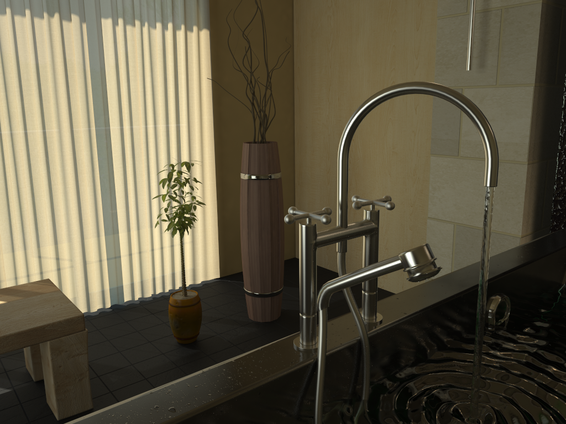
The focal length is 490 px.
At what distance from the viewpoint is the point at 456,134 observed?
87.3 inches

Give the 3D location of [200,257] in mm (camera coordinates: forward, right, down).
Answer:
(3225, -540, 349)

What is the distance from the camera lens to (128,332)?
8.49 feet

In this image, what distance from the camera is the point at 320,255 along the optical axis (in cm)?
356

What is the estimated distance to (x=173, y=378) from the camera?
2.15m

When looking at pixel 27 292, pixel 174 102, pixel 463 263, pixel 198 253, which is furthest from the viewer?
pixel 198 253

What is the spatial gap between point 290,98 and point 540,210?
193 cm

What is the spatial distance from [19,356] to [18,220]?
0.67 meters

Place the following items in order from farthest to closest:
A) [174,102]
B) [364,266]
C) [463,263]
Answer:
[174,102], [463,263], [364,266]

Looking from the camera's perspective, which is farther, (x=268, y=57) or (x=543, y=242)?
(x=268, y=57)

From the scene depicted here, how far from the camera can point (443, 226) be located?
234 centimetres

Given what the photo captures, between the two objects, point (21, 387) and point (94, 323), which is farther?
point (94, 323)

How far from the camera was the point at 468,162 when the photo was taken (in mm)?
2191

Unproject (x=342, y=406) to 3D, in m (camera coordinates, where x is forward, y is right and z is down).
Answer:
(0.88, 0.11, 0.37)

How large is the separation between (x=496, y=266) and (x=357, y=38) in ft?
6.87

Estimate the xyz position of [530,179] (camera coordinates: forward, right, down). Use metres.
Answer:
(2.02, 1.02, -0.11)

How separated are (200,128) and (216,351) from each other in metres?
1.40

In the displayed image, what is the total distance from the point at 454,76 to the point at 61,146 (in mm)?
1989

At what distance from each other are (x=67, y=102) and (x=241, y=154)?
116 cm

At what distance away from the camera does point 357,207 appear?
0.90 m

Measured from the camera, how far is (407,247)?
293 centimetres

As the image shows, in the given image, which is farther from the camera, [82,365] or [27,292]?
[27,292]

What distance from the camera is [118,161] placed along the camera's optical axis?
279cm
